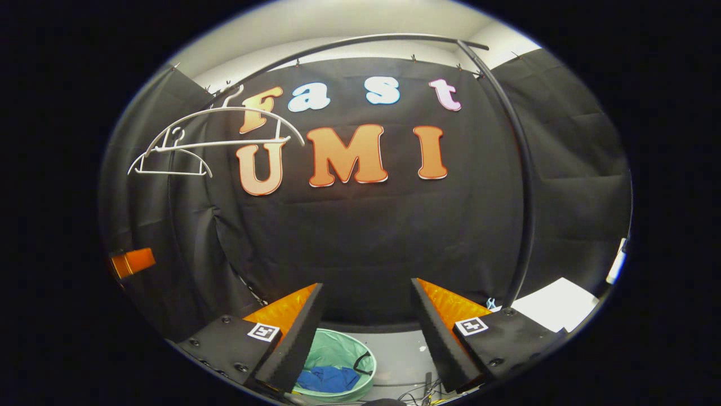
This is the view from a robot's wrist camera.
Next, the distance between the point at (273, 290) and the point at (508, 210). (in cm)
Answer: 159.5 cm
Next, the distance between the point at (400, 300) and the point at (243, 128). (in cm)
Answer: 149.5 cm
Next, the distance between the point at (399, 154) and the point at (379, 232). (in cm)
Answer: 44.4 cm
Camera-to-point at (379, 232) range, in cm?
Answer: 88.3 cm
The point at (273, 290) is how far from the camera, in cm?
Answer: 94.0 cm
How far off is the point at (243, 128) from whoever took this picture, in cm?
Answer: 75.7 cm
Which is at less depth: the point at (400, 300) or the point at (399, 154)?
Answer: The point at (399, 154)
